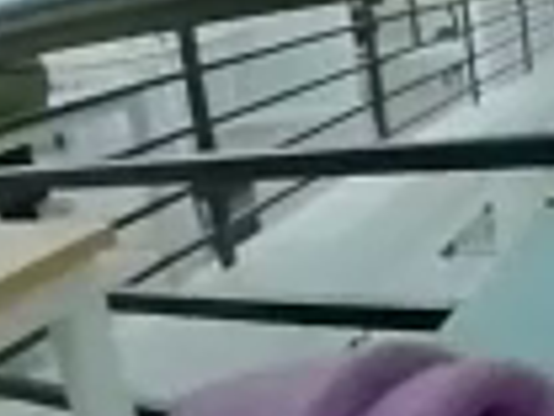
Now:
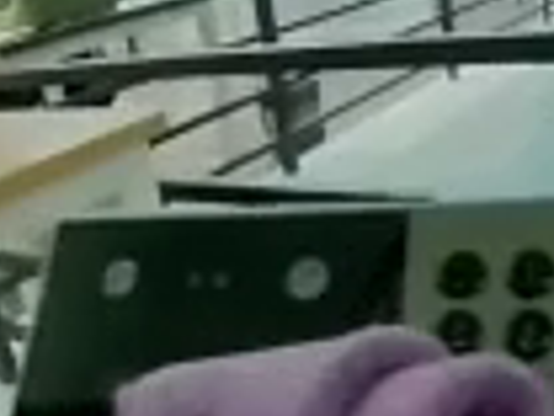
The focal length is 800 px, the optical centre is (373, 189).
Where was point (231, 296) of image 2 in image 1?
moved
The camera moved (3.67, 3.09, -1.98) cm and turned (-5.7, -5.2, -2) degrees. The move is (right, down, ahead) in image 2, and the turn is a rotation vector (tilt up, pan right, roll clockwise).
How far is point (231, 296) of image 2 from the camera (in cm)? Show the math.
Match in image 1: it moved, so can't triangulate
Estimated depth ≈ 16.3 cm
